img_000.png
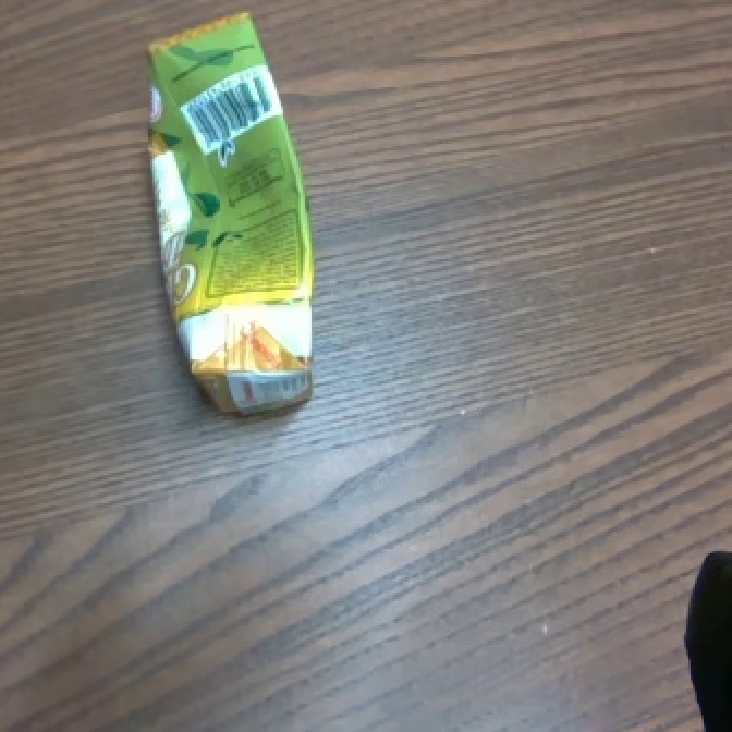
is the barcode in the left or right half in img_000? left
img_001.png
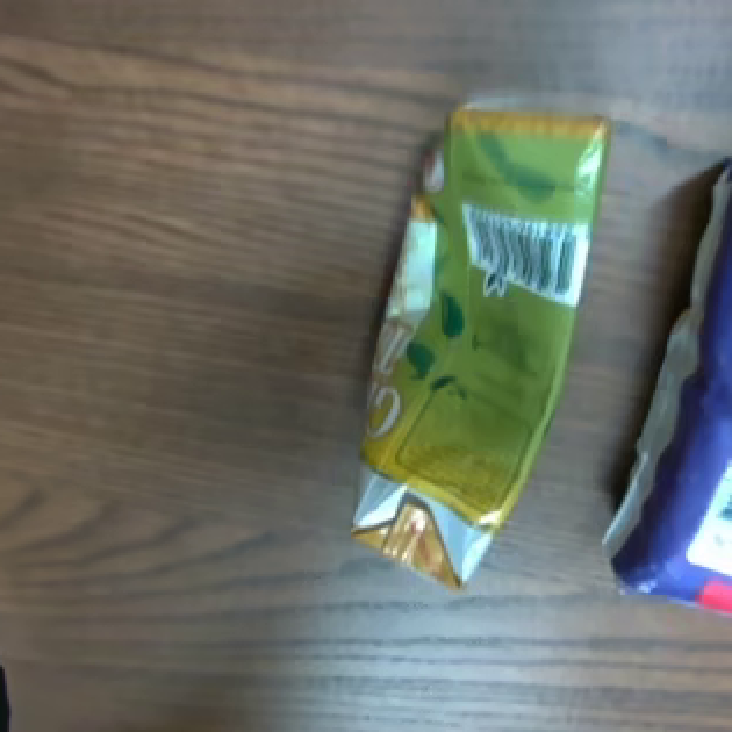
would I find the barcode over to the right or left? right
